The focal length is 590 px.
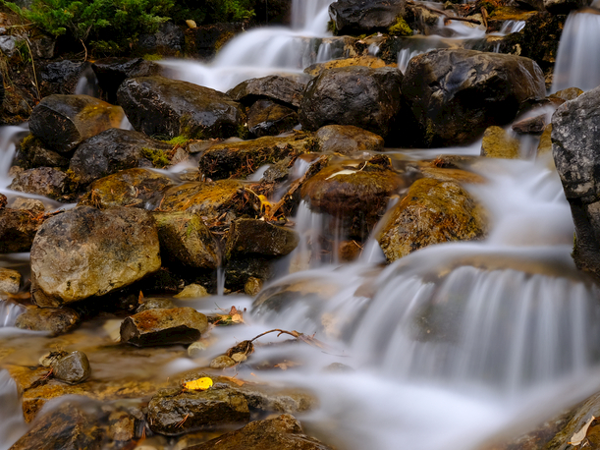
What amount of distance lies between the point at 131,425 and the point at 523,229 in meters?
3.16

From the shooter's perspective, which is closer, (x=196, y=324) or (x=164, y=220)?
(x=196, y=324)

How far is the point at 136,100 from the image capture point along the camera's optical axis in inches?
295

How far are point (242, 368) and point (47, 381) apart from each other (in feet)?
3.86

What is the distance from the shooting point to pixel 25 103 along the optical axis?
8.22 metres

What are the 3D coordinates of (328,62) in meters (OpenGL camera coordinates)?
(0.41, 2.32, -8.46)

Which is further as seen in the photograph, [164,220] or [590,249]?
[164,220]

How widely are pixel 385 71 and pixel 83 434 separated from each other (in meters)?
5.16

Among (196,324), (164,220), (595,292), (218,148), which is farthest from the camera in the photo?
(218,148)

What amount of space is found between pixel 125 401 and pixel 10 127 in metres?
5.71

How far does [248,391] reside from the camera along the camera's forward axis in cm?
336

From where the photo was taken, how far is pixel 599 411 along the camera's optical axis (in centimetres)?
256

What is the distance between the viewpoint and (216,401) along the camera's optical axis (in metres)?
3.17

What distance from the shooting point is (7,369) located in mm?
3744

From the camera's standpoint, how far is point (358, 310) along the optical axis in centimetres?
423

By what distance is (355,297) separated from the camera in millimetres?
4339

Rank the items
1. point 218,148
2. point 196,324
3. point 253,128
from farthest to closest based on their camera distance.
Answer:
point 253,128 > point 218,148 > point 196,324

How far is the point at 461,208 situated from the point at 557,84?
165 inches

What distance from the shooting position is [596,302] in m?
3.47

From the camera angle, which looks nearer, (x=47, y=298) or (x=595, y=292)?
(x=595, y=292)

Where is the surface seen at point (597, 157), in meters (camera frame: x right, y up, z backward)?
(1.62, 0.37, -3.24)

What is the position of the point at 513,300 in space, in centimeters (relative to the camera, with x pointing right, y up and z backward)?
(133, -47, -372)

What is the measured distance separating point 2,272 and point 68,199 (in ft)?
5.64
